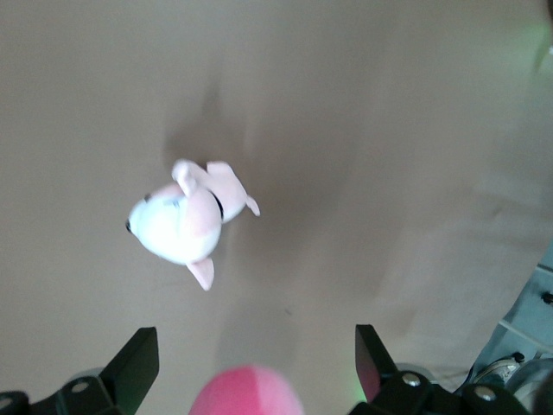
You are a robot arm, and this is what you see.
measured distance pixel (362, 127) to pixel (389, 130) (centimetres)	4.8
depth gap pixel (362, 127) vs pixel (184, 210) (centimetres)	15.0
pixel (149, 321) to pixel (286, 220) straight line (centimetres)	33.6
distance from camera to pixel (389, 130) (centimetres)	55.7
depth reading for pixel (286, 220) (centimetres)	60.0
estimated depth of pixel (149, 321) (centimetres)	65.1
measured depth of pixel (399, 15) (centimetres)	48.5
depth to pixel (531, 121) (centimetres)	58.5
